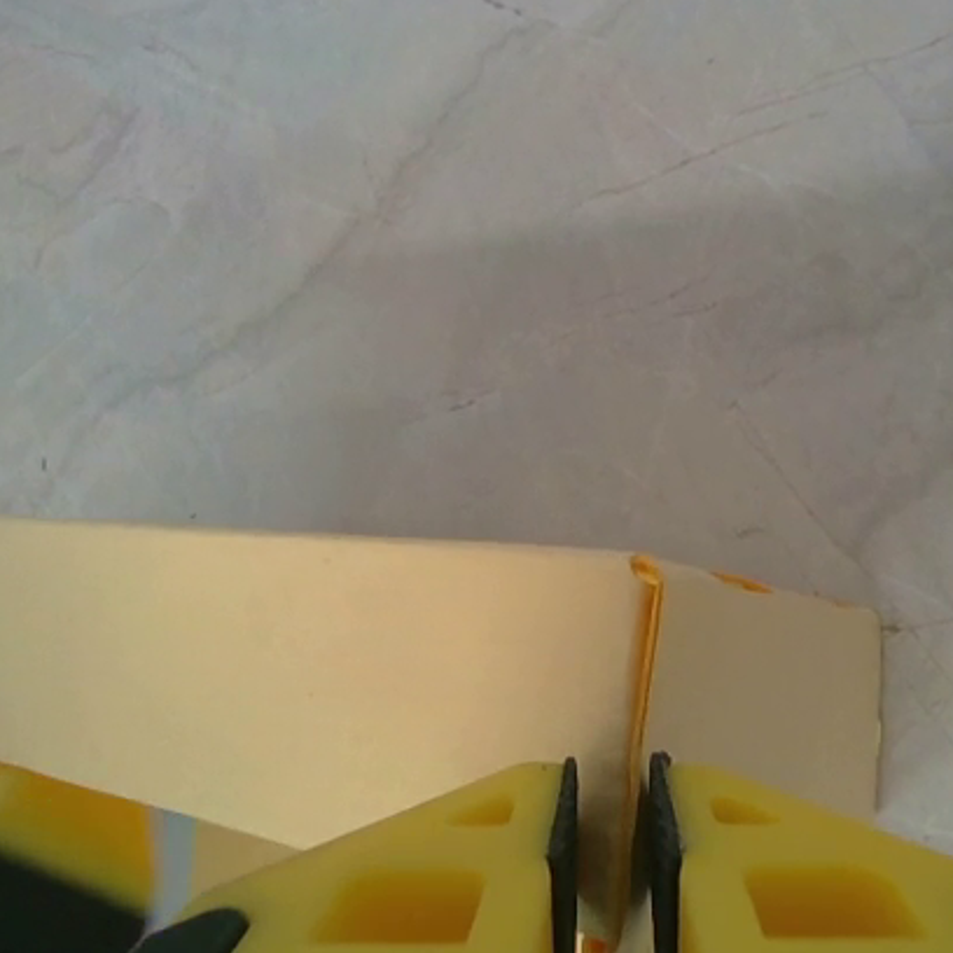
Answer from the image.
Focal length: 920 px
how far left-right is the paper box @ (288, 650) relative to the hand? 1.6 inches left.
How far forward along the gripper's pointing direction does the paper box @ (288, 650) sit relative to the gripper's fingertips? 1.1 inches.
